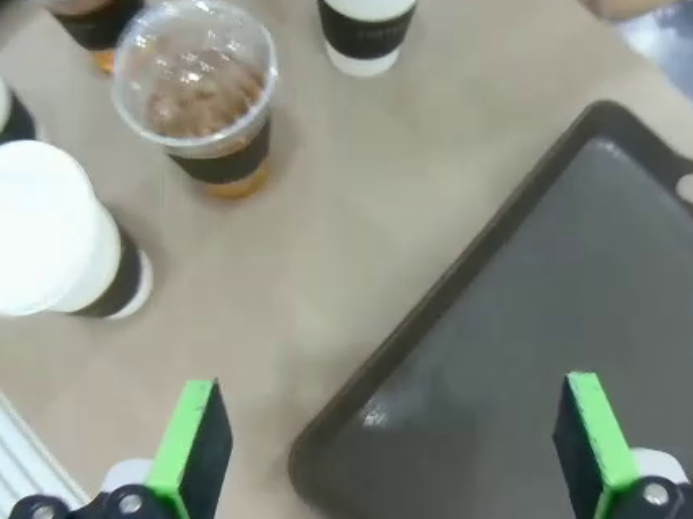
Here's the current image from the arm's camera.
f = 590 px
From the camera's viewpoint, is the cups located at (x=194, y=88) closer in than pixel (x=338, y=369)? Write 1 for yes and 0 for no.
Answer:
1
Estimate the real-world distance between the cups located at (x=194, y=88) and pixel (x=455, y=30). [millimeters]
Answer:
About 273 mm, straight-line.
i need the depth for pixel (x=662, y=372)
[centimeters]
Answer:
42.0 cm or so.
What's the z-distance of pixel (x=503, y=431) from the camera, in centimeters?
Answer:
Approximately 40.9 cm.
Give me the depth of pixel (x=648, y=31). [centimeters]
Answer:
Maybe 154.9 cm.
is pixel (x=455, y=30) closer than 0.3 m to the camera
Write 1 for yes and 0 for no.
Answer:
0
